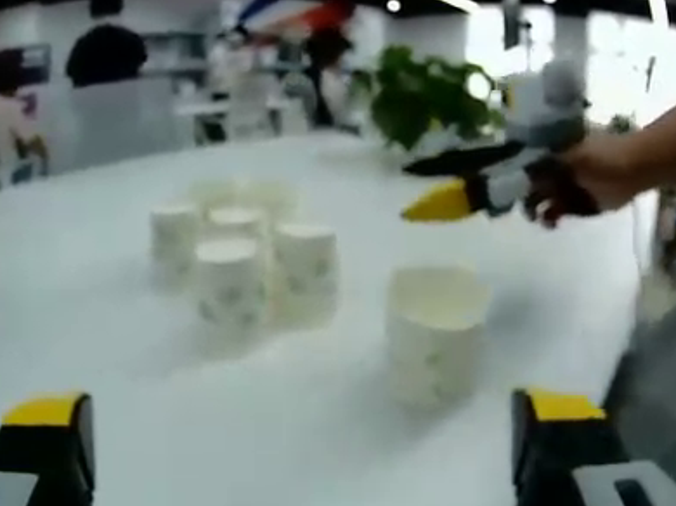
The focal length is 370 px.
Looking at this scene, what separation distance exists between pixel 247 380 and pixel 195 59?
16.998 feet

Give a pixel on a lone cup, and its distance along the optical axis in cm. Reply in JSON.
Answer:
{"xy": [437, 330], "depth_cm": 19.8}

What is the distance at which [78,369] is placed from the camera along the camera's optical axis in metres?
0.240

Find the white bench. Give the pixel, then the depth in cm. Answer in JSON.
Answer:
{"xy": [221, 505], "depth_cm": 16.6}

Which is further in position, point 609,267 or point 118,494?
point 609,267

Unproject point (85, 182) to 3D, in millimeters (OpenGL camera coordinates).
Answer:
(-627, 174, -757)

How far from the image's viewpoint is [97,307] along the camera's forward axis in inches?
12.60

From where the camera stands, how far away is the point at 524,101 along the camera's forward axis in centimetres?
25.4

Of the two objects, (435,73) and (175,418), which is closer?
(175,418)

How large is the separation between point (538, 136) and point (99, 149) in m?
1.121

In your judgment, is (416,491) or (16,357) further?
(16,357)

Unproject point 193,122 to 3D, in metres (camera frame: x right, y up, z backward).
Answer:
(-1.125, 1.036, -2.626)

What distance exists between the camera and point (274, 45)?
482.4 centimetres

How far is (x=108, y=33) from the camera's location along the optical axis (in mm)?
1736

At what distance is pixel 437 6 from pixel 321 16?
1977 millimetres

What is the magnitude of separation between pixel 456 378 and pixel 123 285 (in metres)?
0.348

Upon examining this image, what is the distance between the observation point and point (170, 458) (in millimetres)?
189

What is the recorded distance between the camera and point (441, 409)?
24.3 cm

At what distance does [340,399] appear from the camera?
250 mm
